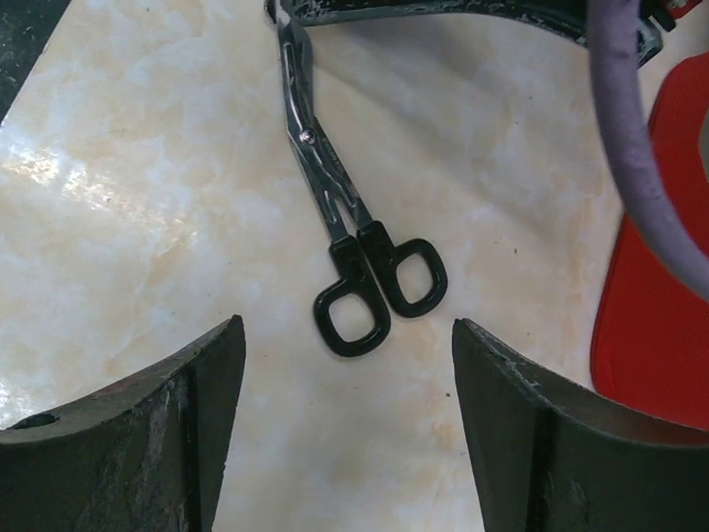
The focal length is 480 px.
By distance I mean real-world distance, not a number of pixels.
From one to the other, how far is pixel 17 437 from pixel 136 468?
19mm

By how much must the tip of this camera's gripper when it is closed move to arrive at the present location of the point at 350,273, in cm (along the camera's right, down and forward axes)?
(0.0, -1.8, 5.5)

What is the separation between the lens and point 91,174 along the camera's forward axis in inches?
6.64

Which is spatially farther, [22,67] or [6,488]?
[22,67]

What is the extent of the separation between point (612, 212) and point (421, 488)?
0.182 metres

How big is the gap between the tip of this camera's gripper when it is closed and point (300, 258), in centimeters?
5.8

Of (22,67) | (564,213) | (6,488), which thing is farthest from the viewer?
(564,213)

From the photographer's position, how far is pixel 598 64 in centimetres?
8.5

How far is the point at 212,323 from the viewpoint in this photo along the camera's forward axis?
18.4 centimetres

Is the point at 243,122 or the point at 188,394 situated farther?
the point at 243,122

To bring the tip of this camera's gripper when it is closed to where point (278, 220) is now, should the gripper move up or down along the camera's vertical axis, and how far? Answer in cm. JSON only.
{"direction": "up", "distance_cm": 4.0}

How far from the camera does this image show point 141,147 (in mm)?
175

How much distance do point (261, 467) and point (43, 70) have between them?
0.165 meters

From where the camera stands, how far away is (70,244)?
0.166 m

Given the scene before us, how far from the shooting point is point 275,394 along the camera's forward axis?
7.60 inches

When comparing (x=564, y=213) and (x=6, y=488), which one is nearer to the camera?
(x=6, y=488)

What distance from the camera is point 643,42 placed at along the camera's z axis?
0.394ft

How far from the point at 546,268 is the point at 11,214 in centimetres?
23.3

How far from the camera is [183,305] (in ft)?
0.591

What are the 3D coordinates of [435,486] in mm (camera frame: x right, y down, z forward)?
(38, 103, 222)

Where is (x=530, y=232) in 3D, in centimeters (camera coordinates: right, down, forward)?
(9.0, -1.7, 24.4)

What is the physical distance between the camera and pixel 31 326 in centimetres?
16.1

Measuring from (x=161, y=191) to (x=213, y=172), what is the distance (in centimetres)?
2.0

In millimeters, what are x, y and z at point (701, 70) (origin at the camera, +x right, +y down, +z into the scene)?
(192, -108, 260)

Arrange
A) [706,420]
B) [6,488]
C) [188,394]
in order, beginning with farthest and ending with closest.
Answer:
[706,420] → [188,394] → [6,488]

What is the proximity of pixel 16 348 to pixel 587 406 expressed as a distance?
172 millimetres

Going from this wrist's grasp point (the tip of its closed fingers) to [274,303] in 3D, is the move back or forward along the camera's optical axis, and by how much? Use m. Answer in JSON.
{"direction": "forward", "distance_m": 0.044}
